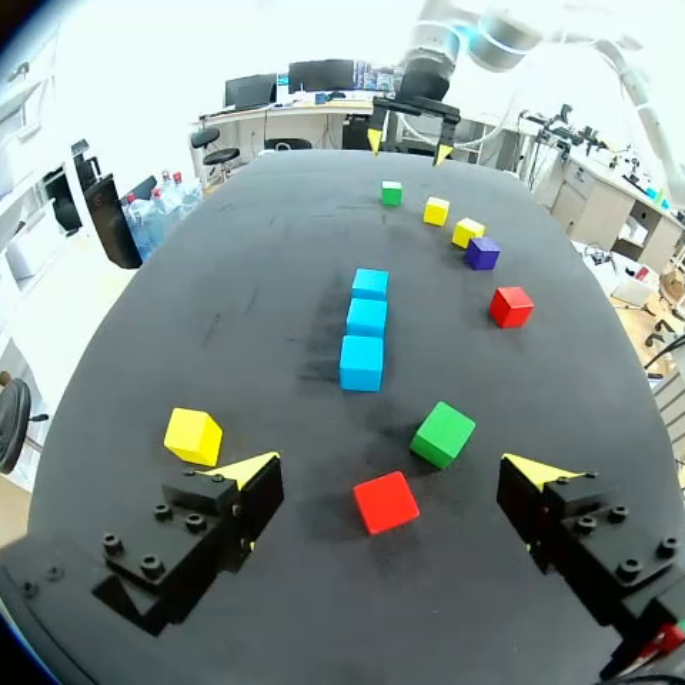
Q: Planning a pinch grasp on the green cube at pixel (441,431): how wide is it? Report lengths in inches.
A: Around 1.2 in across.
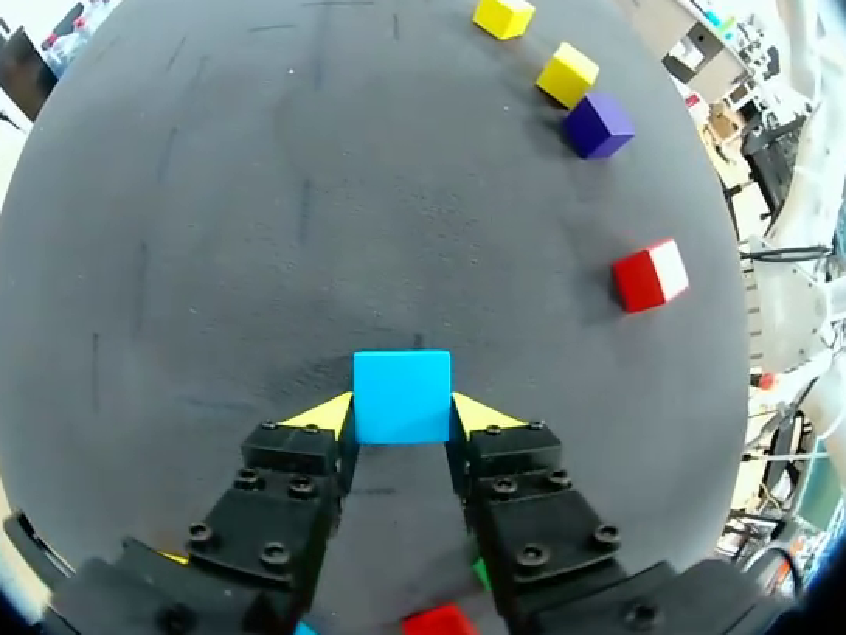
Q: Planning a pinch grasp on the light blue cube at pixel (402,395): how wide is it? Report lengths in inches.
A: Around 1.2 in across.
